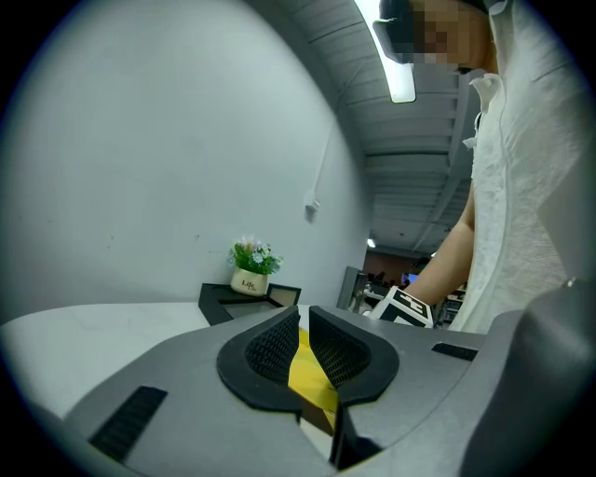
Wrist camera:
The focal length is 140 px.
Q1. Where in the image do you see the small potted plant, and how far from the camera (in centimetres)?
A1. (x=252, y=261), 43.2 cm

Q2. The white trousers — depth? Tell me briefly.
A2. I can't spot any white trousers.

